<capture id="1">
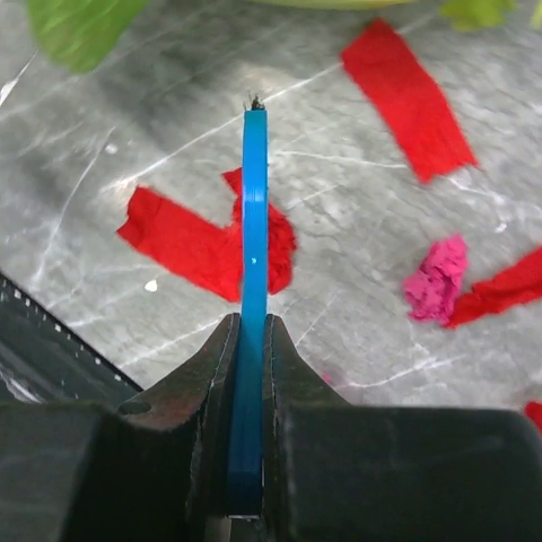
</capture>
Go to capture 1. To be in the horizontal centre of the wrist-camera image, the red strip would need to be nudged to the left.
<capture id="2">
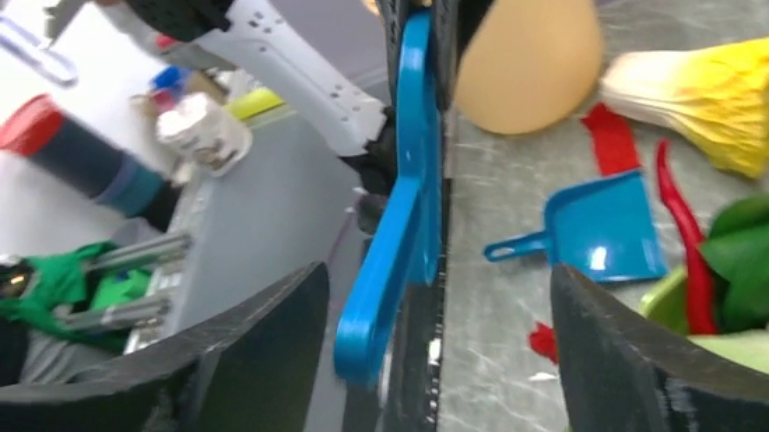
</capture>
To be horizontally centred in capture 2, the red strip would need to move left.
